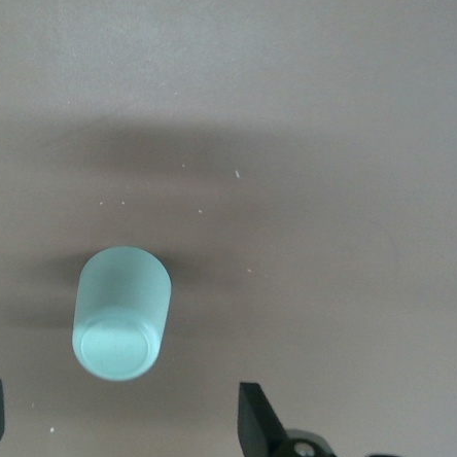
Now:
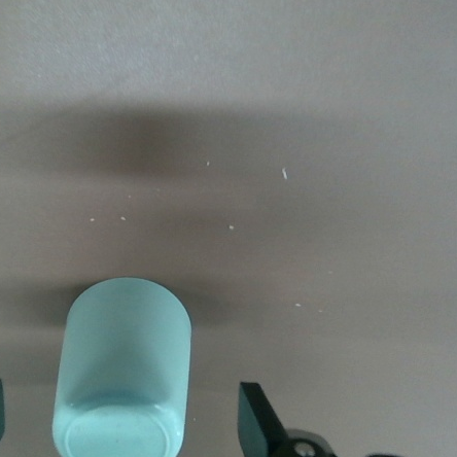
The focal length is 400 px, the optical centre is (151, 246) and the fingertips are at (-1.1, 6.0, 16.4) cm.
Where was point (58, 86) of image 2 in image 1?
[81, 110]
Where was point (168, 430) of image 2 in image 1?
[149, 341]
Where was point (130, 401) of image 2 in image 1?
[125, 319]
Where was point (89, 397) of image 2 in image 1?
[97, 317]
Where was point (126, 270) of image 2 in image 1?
[125, 241]
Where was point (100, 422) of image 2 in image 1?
[105, 331]
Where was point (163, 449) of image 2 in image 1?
[145, 353]
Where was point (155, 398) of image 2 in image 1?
[143, 318]
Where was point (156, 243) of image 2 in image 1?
[147, 222]
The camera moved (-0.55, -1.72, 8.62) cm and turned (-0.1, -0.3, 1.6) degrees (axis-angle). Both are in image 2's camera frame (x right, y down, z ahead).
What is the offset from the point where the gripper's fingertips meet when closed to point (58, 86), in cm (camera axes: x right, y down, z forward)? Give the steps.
In image 1: (81, 110)
Lens distortion: small
With the camera's turn undone = (81, 110) rotated by (0.1, 0.3, -1.6) degrees = (79, 111)
Parallax in y = 111 − 86 = 25 px
Pixels from centre = 111 − 246 = -135 px
Depth = (focal length × move down − pixels from centre × move ahead) ÷ parallax = (400 × (-1.72) − (-135) × 8.62) ÷ 25 = (-688 − (-1163.7)) ÷ 25 = 475.7 ÷ 25 = 19.0 cm
Right of the camera = (x − centre x) × depth ÷ focal length = (58 − 151) × 19.0 ÷ 400 = -4.4 cm
Down from the camera = (y − centre y) × depth ÷ focal length = (86 − 246) × 19.0 ÷ 400 = -7.6 cm
From the fingertips = (right, down, depth) − fingertips = (-4.4, -7.6, 19.0) − (-1.1, 6.0, 16.4) = (-3.3, -13.6, 2.6) cm
Is that point where the fingertips would close? no
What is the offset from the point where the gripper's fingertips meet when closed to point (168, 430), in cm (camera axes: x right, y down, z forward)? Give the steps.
In image 1: (149, 341)
Lens distortion: small
With the camera's turn undone = (149, 341) rotated by (0.1, 0.3, -1.6) degrees = (154, 340)
Parallax in y = 340 − 430 = -90 px
Pixels from centre = 340 − 246 = 94 px
Depth = (focal length × move down − pixels from centre × move ahead) ÷ parallax = (400 × (-1.72) − 94 × 8.62) ÷ (-90) = (-688 − 810.28) ÷ (-90) = -1498.28 ÷ (-90) = 16.6 cm
Right of the camera = (x − centre x) × depth ÷ focal length = (168 − 151) × 16.6 ÷ 400 = 0.7 cm
Down from the camera = (y − centre y) × depth ÷ focal length = (430 − 246) × 16.6 ÷ 400 = 7.6 cm
From the fingertips = (right, down, depth) − fingertips = (0.7, 7.6, 16.6) − (-1.1, 6.0, 16.4) = (1.8, 1.6, 0.2) cm
Is that point where the fingertips would close? no
